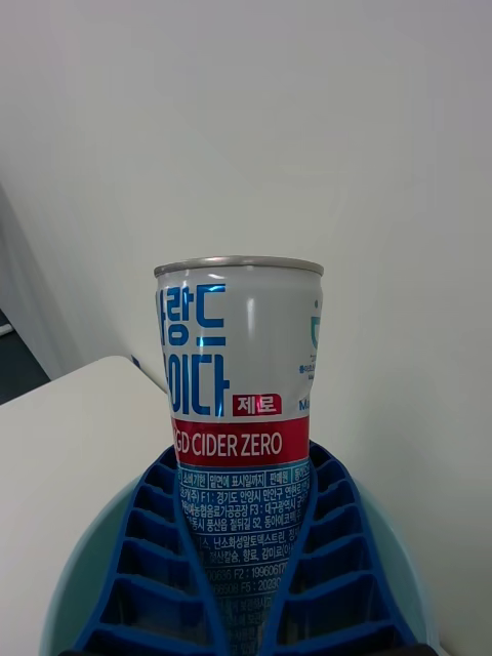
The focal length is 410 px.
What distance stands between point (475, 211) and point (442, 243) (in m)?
0.024

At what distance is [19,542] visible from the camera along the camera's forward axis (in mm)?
435

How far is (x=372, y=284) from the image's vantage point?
0.271 meters

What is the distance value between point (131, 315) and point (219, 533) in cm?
57.9

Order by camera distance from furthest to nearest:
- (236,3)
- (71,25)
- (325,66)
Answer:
(71,25)
(236,3)
(325,66)

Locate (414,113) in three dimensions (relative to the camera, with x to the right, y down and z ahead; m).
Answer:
(0.090, -0.113, 0.207)

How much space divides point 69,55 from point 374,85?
0.418 meters

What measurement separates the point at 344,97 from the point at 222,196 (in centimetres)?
14.5

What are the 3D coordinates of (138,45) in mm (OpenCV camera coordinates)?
(-93, -258, 360)

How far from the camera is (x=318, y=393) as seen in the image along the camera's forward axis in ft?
1.201

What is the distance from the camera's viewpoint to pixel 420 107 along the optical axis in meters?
0.204

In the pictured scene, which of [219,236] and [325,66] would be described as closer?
[325,66]

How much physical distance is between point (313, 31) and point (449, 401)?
0.792ft

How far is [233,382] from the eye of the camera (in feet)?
0.347

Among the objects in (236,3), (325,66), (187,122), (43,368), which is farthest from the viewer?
(43,368)

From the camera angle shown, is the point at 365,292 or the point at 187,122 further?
the point at 187,122

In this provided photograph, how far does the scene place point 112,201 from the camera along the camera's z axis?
53.8 centimetres

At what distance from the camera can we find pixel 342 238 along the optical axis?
27.4 cm

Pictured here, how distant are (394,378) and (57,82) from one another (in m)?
0.553

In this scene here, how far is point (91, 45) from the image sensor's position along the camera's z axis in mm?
421

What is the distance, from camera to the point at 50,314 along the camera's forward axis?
1.240m

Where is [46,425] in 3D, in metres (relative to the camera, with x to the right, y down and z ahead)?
(-0.285, 0.139, 0.586)

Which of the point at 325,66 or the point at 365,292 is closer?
the point at 325,66
